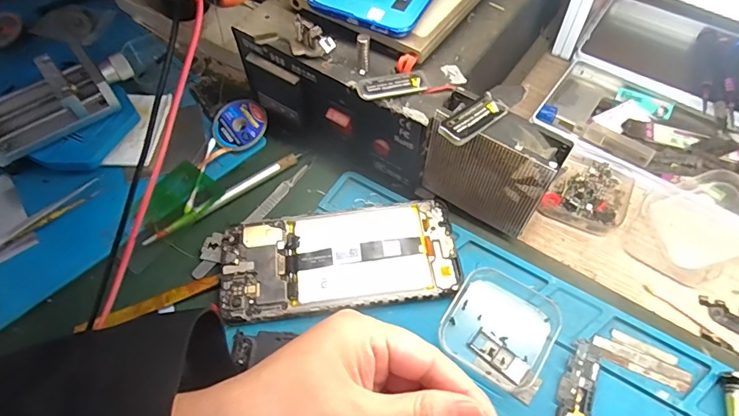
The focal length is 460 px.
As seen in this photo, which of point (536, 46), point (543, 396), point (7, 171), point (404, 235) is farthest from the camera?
point (536, 46)

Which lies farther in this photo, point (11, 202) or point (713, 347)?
point (11, 202)

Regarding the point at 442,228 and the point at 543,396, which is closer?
the point at 543,396

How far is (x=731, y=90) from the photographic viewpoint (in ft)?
1.245

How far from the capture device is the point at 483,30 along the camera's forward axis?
0.325 m

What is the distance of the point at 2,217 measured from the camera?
0.360 metres

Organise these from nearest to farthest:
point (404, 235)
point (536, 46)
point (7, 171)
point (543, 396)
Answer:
point (543, 396)
point (404, 235)
point (7, 171)
point (536, 46)

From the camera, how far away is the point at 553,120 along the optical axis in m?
0.392

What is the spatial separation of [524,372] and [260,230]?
0.644ft

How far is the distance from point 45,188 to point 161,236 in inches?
4.33

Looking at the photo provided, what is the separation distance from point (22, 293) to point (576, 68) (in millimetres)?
475

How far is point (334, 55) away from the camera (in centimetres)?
31.5

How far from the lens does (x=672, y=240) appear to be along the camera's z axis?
0.330 m

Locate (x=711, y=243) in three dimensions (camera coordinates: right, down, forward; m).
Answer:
(0.239, 0.025, 0.325)

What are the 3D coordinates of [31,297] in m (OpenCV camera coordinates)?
(-0.227, 0.060, 0.311)

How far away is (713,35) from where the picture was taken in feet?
1.400

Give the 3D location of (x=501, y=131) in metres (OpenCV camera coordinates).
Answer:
(0.078, -0.045, 0.273)

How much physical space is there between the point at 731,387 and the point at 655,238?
0.105 meters

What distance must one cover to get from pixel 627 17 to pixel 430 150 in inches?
11.63

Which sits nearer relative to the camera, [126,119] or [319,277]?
[319,277]

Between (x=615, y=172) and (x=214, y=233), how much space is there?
0.304 metres

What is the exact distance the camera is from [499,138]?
0.890 ft

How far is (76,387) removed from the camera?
0.203 meters
